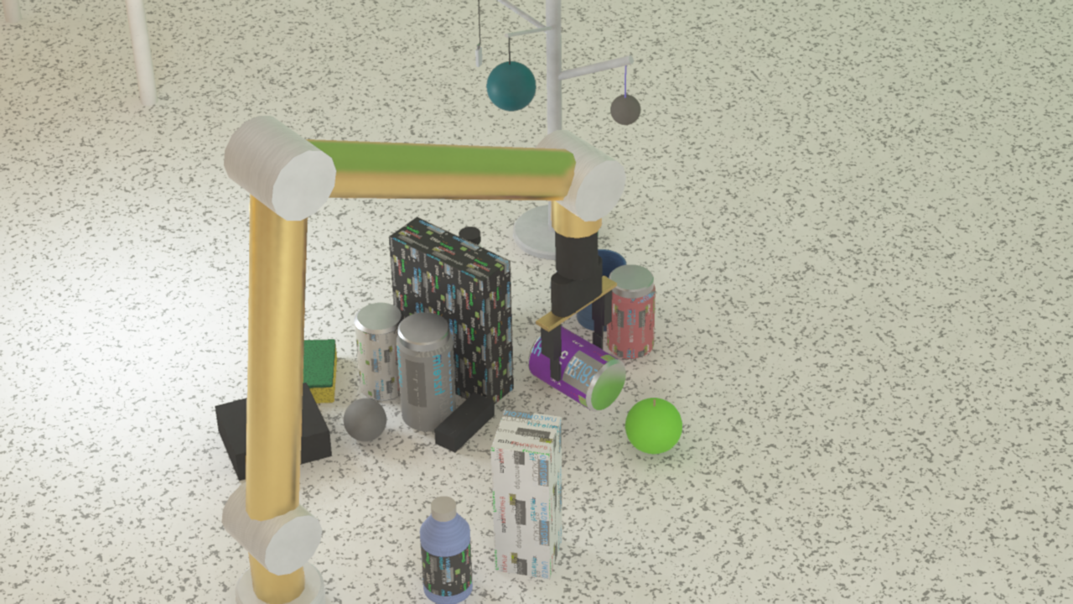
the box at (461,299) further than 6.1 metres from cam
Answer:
no
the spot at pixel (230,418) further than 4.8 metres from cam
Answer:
no
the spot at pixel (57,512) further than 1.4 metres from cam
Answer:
yes
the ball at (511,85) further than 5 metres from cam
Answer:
no
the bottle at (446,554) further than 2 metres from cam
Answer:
yes
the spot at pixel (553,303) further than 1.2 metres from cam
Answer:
yes
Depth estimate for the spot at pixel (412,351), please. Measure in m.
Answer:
2.7 metres
